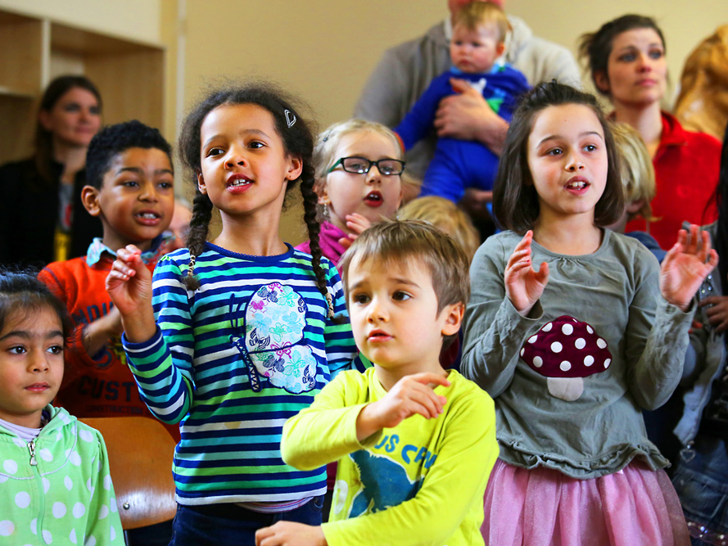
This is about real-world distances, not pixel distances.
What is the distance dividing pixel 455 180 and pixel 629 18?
963mm

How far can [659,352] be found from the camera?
60.1 inches

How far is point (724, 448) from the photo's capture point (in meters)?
1.95

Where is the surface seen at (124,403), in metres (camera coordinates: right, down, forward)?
(-0.56, 0.31, 1.89)

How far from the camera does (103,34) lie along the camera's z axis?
4.13 metres

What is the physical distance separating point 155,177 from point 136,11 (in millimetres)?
2684

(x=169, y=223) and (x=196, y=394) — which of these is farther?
(x=169, y=223)

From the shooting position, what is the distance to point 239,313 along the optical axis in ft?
4.59

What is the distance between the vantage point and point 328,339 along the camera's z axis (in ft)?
4.97

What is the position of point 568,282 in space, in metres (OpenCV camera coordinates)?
(0.41, 0.02, 1.62)

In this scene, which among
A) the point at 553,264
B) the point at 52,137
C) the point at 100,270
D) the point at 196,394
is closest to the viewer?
the point at 196,394

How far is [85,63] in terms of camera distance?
451 centimetres

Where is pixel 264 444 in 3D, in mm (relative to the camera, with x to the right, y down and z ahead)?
(-167, 289, 1357)

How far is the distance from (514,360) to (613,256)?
13.5 inches

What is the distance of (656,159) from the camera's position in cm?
278

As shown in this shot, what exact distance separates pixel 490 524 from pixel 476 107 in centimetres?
152

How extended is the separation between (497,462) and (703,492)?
0.66 m

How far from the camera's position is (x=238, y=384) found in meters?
1.38

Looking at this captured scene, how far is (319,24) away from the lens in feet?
13.4

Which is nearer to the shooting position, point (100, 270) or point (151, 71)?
point (100, 270)

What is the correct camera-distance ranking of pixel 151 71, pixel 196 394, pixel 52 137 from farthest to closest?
pixel 151 71 → pixel 52 137 → pixel 196 394

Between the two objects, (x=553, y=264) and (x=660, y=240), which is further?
(x=660, y=240)

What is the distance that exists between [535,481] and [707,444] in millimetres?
670
